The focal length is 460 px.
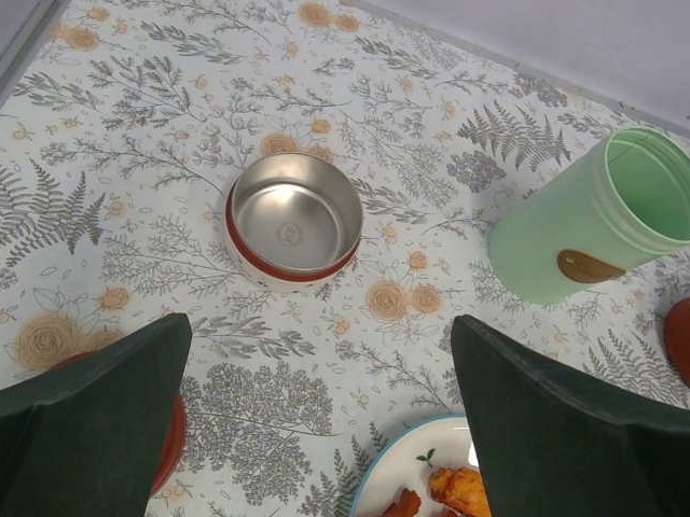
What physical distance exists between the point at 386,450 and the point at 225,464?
0.401 ft

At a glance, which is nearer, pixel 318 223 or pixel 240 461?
pixel 240 461

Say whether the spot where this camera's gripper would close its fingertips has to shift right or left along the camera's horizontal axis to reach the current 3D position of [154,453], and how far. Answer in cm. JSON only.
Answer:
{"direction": "left", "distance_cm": 4.2}

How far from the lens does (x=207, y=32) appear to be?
0.492m

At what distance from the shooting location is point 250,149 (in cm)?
45.2

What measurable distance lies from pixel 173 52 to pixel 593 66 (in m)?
0.541

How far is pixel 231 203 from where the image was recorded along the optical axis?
36.7 cm

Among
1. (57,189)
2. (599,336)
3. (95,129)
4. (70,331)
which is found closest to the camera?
(70,331)

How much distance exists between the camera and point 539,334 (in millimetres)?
467

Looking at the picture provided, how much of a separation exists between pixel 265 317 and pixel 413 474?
175 mm

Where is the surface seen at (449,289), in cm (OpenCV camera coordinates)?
(10.1, 3.0, 45.6)

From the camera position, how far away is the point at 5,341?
1.077 ft

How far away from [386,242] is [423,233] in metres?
0.043

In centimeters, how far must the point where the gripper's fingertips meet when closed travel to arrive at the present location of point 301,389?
24.7

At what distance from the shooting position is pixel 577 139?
0.599 meters

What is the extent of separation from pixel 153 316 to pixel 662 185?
0.448 m

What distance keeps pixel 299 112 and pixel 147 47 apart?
0.166 metres

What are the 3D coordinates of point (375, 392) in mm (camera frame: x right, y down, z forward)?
(26, 115, 395)

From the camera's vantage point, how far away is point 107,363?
0.315ft

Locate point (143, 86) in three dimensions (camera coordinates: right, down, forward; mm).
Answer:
(-196, -168, 444)

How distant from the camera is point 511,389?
0.338 feet

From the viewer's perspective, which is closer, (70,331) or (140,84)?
(70,331)

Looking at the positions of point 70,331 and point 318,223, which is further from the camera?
point 318,223

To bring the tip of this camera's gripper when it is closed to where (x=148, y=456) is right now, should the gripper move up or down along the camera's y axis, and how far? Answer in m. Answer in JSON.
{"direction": "down", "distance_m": 0.029}

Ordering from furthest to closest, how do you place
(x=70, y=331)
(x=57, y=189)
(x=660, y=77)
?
(x=660, y=77) > (x=57, y=189) > (x=70, y=331)

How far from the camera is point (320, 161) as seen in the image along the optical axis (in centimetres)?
40.3

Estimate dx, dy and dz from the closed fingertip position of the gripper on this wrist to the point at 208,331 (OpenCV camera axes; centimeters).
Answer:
(-10.4, 3.9, 22.5)
